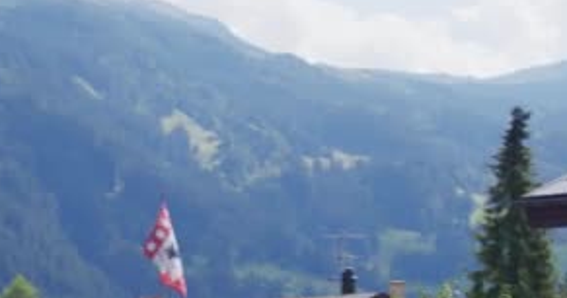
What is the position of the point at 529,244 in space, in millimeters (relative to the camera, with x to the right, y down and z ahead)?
(9427, 3673, 67136)

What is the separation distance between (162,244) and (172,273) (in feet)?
2.50

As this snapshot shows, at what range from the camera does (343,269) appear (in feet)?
165

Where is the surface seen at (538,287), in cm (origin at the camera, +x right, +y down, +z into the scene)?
(975, 529, 6678)

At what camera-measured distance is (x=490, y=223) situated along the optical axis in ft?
225

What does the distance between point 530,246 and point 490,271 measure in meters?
1.85

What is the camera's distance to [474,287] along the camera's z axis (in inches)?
2626

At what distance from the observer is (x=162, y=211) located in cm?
3433

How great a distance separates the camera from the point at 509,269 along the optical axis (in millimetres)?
66465

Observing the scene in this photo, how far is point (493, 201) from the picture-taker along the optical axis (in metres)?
67.9

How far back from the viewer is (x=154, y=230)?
112ft

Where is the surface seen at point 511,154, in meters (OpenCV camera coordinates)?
(8.55, 0.22, 65.52)

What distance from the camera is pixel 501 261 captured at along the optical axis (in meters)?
67.0

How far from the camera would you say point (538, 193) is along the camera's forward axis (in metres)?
13.2
